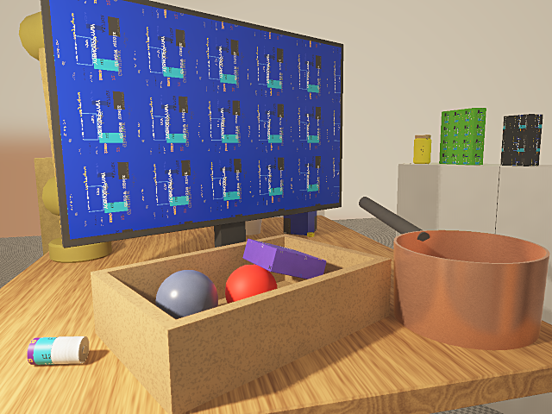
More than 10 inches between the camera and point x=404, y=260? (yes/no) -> yes
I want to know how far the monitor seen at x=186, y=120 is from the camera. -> 26.2 inches
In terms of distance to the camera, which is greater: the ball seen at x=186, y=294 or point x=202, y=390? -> the ball seen at x=186, y=294
